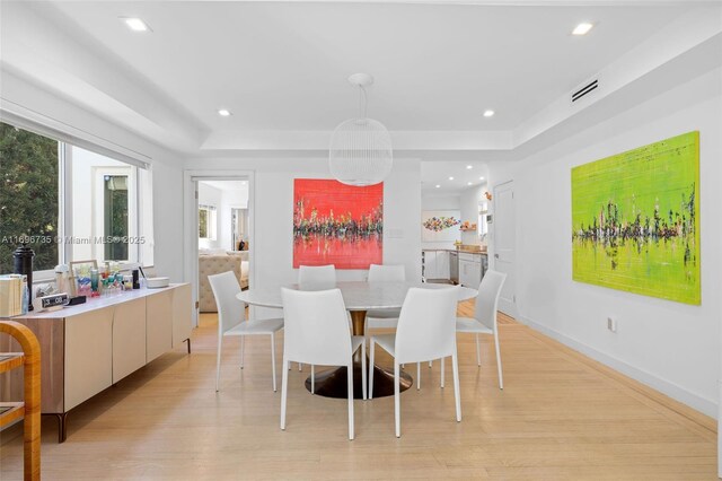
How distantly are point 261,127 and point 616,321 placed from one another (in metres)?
4.12

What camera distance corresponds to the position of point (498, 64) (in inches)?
112

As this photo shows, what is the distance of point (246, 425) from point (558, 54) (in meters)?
3.27

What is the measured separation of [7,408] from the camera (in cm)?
163

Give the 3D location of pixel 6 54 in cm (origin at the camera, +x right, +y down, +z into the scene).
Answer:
(-203, -106, 217)

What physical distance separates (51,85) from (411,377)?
11.2 feet

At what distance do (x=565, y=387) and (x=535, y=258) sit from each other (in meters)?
2.09

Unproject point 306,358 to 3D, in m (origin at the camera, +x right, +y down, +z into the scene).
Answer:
(-0.33, 0.71, 2.29)

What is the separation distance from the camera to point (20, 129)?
266 cm

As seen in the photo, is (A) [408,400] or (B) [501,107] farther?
(B) [501,107]

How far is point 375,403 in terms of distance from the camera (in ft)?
8.75

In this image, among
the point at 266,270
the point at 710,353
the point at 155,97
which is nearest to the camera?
the point at 710,353

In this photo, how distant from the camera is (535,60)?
2.77m

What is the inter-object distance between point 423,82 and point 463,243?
7.66 m

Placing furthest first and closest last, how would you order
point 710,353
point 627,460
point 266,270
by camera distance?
1. point 266,270
2. point 710,353
3. point 627,460

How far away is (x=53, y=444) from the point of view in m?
2.18

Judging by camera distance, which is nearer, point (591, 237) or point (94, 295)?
point (94, 295)

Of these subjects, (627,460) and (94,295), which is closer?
(627,460)

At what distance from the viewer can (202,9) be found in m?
2.15

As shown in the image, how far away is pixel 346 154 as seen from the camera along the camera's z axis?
3.39 m

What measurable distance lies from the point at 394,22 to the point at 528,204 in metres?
3.37

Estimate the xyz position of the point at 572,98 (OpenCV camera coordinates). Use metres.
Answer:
(1.83, -1.23, 3.29)

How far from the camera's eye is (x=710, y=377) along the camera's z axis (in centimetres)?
248
